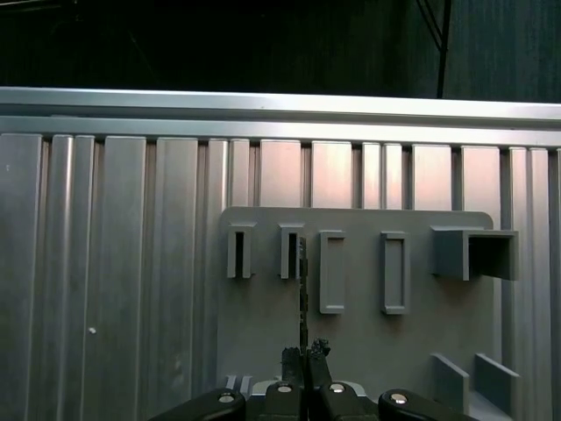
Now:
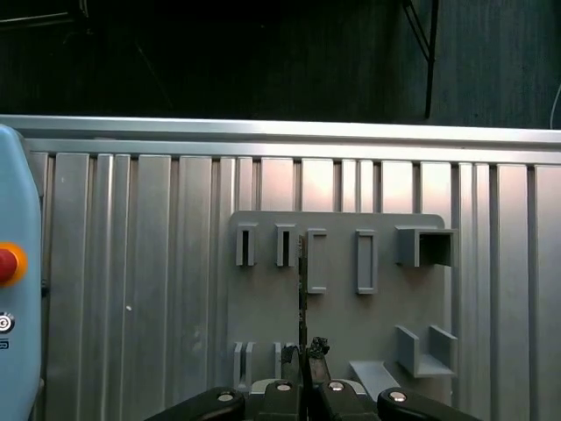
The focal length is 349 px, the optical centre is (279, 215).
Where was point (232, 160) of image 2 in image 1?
[224, 142]
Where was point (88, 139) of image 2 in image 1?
[41, 115]
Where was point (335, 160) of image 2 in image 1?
[354, 143]
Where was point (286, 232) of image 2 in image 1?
[292, 235]
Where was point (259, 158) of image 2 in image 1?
[258, 140]
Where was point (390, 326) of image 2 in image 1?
[425, 355]
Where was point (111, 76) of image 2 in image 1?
[102, 68]
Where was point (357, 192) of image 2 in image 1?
[381, 184]
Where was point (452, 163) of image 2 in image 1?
[501, 148]
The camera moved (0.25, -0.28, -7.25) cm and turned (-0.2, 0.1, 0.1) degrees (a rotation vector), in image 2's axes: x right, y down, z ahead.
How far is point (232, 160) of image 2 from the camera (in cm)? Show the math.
Same point in image 1: (224, 142)
Lens distortion: small
With the camera's turn undone = (224, 142) rotated by (0.2, -0.1, -0.1) degrees = (223, 141)
Disparity in y = 141 − 160 = -19 px
Pixels from centre = 141 − 215 = -74 px
Depth = (focal length × move down − pixels from centre × move ahead) ÷ disparity = (349 × (-0.28) − (-74) × (-7.25)) ÷ (-19) = (-97.72 − 536.5) ÷ (-19) = -634.22 ÷ (-19) = 33.4 cm
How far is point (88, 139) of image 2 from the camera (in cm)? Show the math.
Same point in image 1: (41, 115)
Lens distortion: small
With the camera's turn undone = (41, 115) rotated by (0.2, -0.1, -0.1) degrees = (40, 114)
Disparity in x = 40 − 88 = -48 px
Pixels from centre = 40 − 279 = -239 px
Depth = (focal length × move right − pixels from centre × move ahead) ÷ disparity = (349 × 0.25 − (-239) × (-7.25)) ÷ (-48) = (87.25 − 1732.75) ÷ (-48) = -1645.5 ÷ (-48) = 34.3 cm
